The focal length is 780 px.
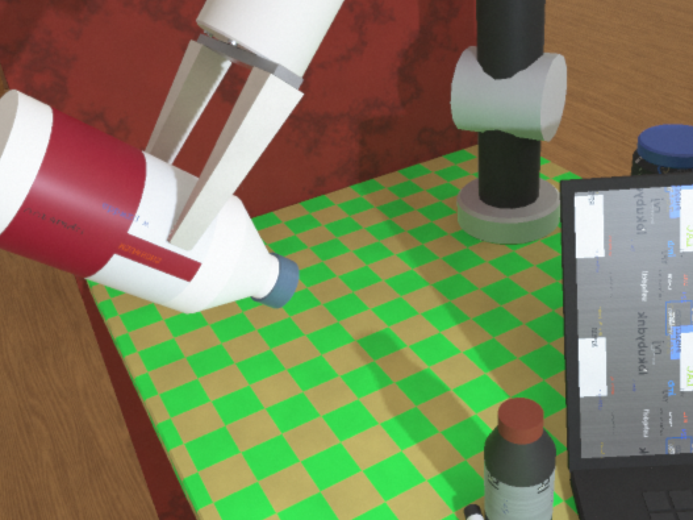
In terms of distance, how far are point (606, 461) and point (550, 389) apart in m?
0.105

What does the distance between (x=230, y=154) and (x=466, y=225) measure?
57.1 cm

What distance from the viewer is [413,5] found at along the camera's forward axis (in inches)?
38.12

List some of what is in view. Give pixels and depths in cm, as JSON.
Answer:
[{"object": "bottle", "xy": [520, 475], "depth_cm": 50.3}]

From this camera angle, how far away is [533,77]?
2.562 feet

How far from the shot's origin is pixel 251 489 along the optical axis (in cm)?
61.7

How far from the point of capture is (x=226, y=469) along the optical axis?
637 mm

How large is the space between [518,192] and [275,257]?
0.486 m

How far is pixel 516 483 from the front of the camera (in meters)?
0.507

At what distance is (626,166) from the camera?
8.944 feet

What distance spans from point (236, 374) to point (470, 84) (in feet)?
1.251

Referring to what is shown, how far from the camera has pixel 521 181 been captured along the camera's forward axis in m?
0.857

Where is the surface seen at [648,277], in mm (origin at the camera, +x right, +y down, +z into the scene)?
(219, 12, 549)

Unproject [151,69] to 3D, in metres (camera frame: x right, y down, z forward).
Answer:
(-0.210, -0.207, 0.855)

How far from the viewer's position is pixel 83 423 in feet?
6.227
